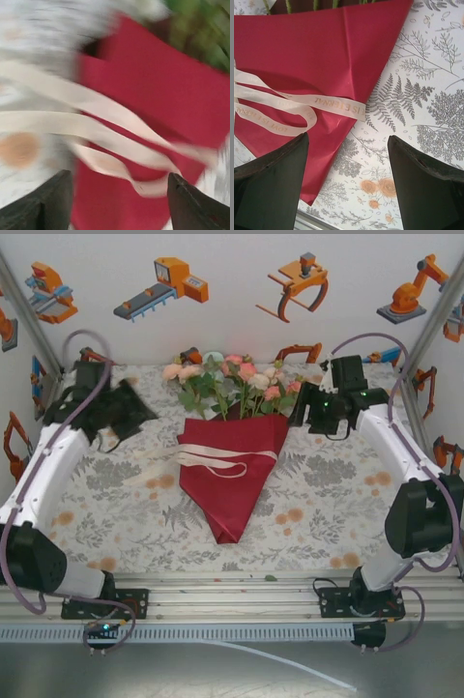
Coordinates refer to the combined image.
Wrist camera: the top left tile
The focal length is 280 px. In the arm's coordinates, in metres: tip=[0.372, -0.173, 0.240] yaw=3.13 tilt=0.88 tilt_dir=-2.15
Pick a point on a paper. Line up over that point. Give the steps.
Paper: pixel (176, 98)
Going straight down, the gripper lands at: (20, 132)
Error right in the picture ≈ 0.205 m
Error up in the picture ≈ 0.039 m
Picture right, in the arm's axes = (cos(yaw), sin(yaw)) = (cos(3.13), sin(3.13)) = (-1.000, 0.012)
Picture up, in the arm's axes = (-sin(yaw), cos(yaw)) = (-0.012, -1.000)
Move = error right × picture right + error up × picture up = 0.205 × (-1.000, 0.012) + 0.039 × (-0.012, -1.000) = (-0.205, -0.037) m
Goal = tip + move = (0.372, -0.173) + (-0.205, -0.037) = (0.167, -0.210) m
Distance to move = √((-0.205)² + (-0.037)²) = 0.208 m
Lined up already (within 0.02 m)? 0.208 ≥ 0.02, so no
